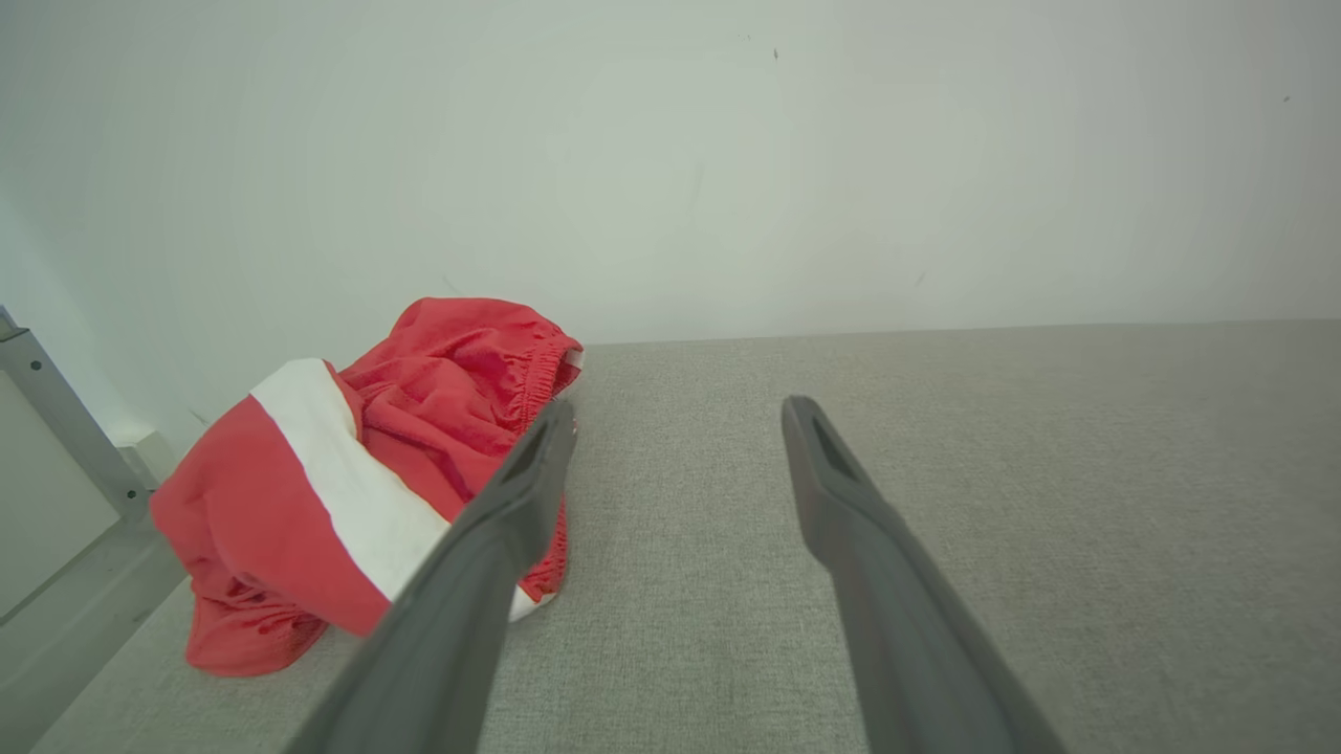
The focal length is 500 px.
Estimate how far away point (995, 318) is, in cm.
62.8
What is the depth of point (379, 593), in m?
0.20
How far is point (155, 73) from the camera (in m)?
0.52
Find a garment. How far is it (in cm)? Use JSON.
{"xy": [314, 495], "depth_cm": 21.2}
